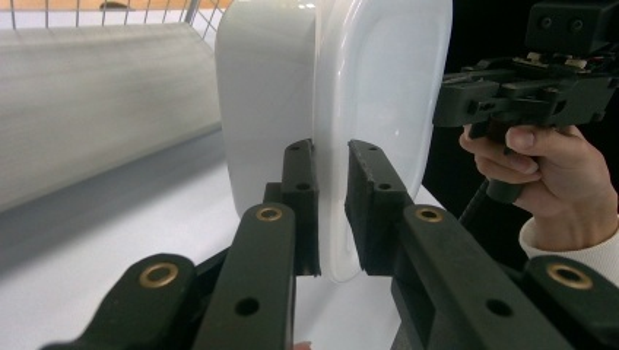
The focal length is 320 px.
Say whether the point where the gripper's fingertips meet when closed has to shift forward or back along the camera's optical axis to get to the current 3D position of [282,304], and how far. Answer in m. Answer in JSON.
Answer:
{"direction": "back", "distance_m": 0.056}

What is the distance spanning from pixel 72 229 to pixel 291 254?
0.246 meters

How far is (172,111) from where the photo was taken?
0.326 m

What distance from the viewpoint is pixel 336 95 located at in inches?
4.35

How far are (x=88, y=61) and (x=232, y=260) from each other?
335 mm

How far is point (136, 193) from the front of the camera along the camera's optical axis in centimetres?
27.7

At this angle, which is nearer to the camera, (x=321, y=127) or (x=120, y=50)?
(x=321, y=127)

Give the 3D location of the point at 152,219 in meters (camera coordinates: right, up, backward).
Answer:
(-0.135, -0.038, -0.272)

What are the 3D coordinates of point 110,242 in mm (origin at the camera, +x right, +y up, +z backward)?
(-155, -53, -245)

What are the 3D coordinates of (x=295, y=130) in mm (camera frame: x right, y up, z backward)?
(-6, 20, -143)

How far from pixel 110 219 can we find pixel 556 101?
1.049 feet

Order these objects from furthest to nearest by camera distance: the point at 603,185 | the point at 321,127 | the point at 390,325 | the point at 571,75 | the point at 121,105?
the point at 390,325, the point at 121,105, the point at 603,185, the point at 571,75, the point at 321,127

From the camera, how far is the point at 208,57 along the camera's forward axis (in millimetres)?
403

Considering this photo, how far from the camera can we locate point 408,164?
19.5cm

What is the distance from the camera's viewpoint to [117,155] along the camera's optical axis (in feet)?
0.887

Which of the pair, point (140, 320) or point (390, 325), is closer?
point (140, 320)

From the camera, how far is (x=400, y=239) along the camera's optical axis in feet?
0.247

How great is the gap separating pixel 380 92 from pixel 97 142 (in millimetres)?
241

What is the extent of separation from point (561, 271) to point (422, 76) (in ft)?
0.431

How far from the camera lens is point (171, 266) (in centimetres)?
6.1

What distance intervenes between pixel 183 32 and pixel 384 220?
41.5cm

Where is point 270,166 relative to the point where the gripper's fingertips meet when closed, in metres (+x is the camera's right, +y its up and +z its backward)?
(-0.024, -0.001, -0.049)

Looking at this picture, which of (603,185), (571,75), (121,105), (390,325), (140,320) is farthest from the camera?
(390,325)

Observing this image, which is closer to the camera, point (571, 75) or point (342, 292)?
point (571, 75)

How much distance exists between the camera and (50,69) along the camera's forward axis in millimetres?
276

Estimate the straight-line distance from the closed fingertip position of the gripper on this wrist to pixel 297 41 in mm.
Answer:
52

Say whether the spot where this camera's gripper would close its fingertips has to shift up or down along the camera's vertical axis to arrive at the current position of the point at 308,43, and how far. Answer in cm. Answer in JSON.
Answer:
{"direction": "up", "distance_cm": 4.6}
